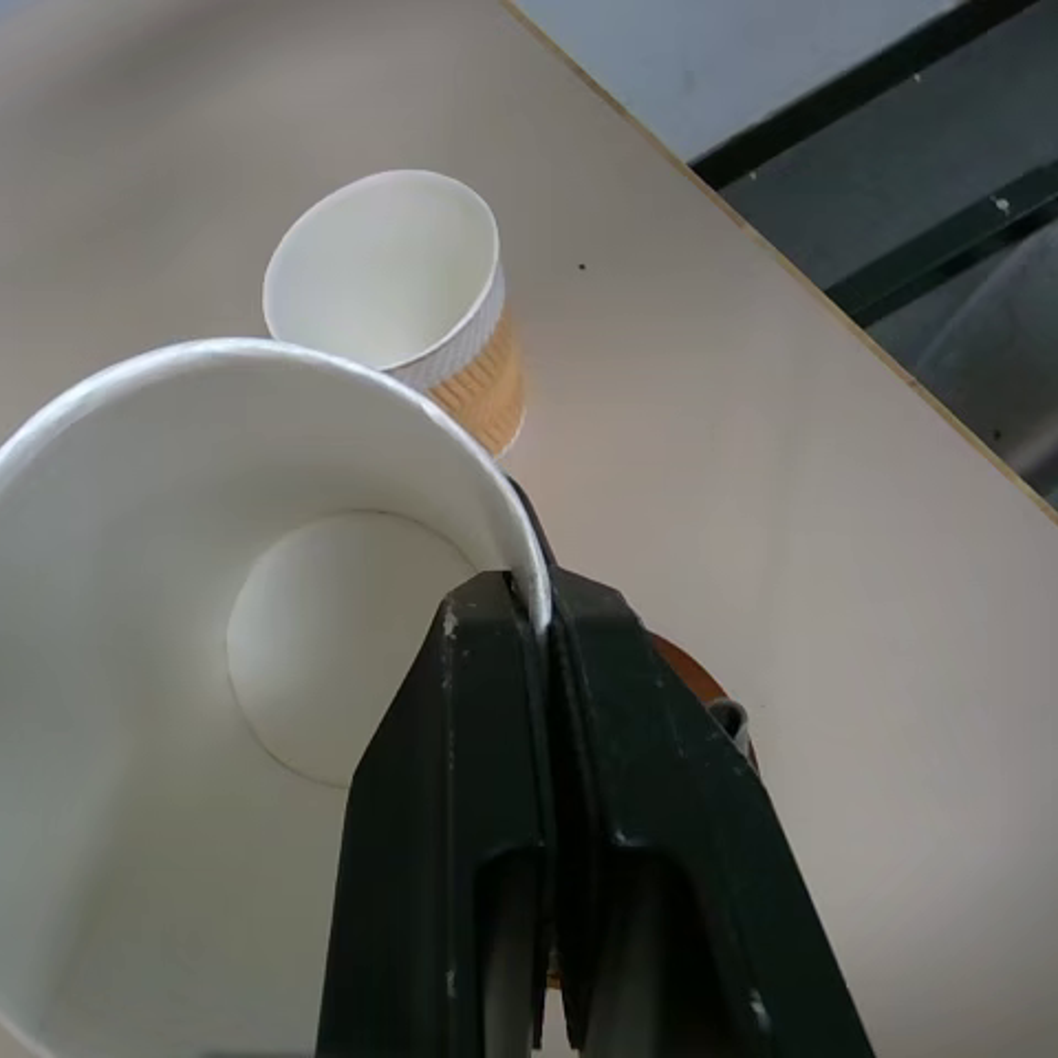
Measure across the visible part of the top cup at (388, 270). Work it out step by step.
Actual span: about 7.3 cm
Endpoints: (298, 222), (512, 337)
Span in the image = sqrt((512 - 298)^2 + (337 - 222)^2) = 243 px
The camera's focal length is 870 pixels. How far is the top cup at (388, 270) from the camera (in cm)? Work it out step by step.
Distance = focal length * actual span / span in the image = 870 * 7.3 / 243 = 26.1 cm
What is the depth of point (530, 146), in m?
0.350
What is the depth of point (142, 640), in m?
0.132
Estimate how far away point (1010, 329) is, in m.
0.382
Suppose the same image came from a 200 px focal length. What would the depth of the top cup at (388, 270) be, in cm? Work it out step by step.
Distance = focal length * actual span / span in the image = 200 * 7.3 / 243 = 6.0 cm
